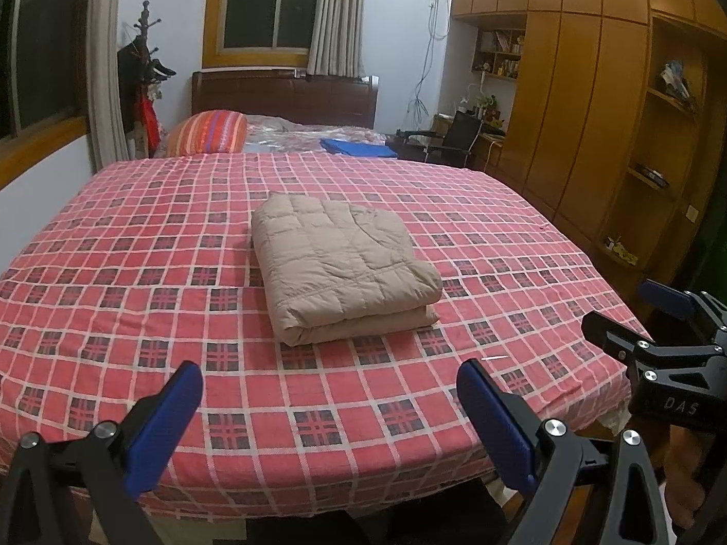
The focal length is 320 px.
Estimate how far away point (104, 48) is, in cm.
134.2
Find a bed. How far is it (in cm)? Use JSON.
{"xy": [72, 313], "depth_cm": 35.9}
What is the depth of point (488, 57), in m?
2.50
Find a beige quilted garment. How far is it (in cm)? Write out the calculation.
Position in the image: (343, 265)
Edges: (260, 272), (415, 251)
Size in the image = sqrt((415 - 260)^2 + (272 - 251)^2) = 156 px
True size ≈ 21.6 cm
Distance = focal length * true size / size in the image = 320 * 21.6 / 156 = 44.3 cm
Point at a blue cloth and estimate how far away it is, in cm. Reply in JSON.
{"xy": [358, 148], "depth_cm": 203.5}
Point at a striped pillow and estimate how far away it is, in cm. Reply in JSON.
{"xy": [211, 133], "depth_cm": 151.0}
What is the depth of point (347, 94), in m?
2.72
